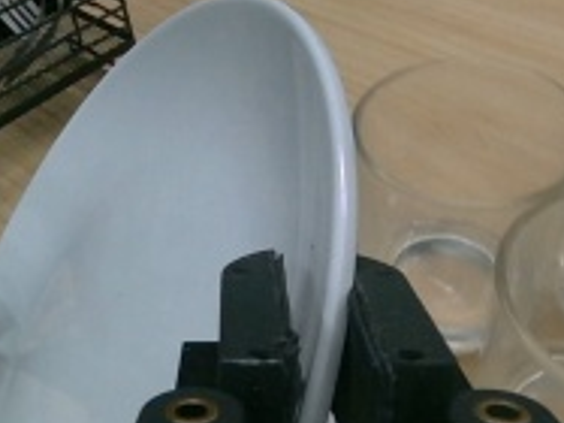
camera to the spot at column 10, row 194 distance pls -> 33.5 centimeters
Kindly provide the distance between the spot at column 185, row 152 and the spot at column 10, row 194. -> 17.4 centimeters
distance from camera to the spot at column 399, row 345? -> 7.6 centimeters
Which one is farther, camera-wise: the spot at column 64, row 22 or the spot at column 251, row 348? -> The spot at column 64, row 22
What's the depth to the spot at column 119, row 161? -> 22.0 centimeters
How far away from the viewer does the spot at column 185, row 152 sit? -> 20.1 centimeters
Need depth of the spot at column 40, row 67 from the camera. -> 38.7 centimeters
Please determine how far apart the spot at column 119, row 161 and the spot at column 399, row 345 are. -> 16.3 centimeters
